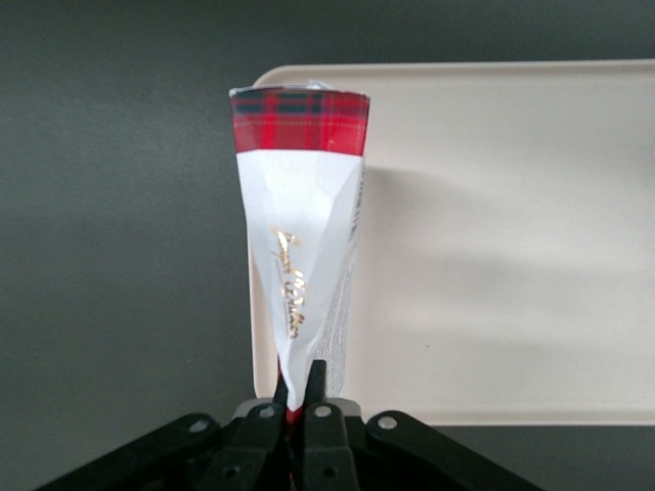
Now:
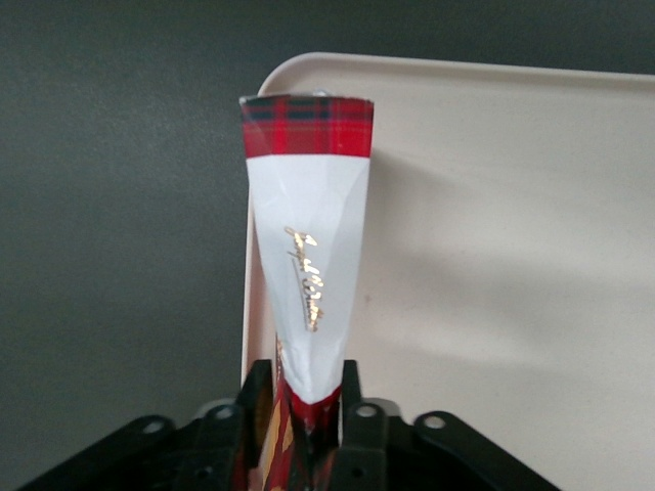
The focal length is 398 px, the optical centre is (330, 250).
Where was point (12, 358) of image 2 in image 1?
[72, 321]
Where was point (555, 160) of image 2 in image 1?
[474, 130]
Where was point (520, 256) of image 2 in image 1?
[455, 206]
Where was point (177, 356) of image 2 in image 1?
[199, 308]
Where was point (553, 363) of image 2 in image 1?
[490, 288]
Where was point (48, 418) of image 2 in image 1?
[103, 367]
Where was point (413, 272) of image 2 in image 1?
[375, 226]
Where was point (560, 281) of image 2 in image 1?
[488, 223]
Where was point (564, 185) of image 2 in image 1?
[483, 149]
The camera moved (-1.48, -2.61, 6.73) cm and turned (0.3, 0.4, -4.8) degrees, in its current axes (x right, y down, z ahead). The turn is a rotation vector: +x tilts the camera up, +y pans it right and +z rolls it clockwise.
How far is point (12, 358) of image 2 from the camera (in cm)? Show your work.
In image 1: (72, 321)
Lens distortion: small
Corrected for the turn = (72, 321) rotated by (-0.3, -0.4, 4.8) degrees = (63, 301)
Disparity in y = 301 − 358 = -57 px
Pixels from centre = 301 − 250 = 51 px
Depth = (focal length × move down − pixels from centre × move ahead) ÷ disparity = (398 × (-2.61) − 51 × 6.73) ÷ (-57) = (-1038.78 − 343.23) ÷ (-57) = -1382.01 ÷ (-57) = 24.2 cm
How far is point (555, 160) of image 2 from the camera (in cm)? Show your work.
In image 1: (474, 130)
Lens distortion: small
Corrected for the turn = (474, 130) rotated by (-0.3, -0.4, 4.8) degrees = (480, 145)
Disparity in x = 480 − 555 = -75 px
Pixels from centre = 480 − 330 = 150 px
Depth = (focal length × move right − pixels from centre × move ahead) ÷ disparity = (398 × (-1.48) − 150 × 6.73) ÷ (-75) = (-589.04 − 1009.5) ÷ (-75) = -1598.54 ÷ (-75) = 21.3 cm
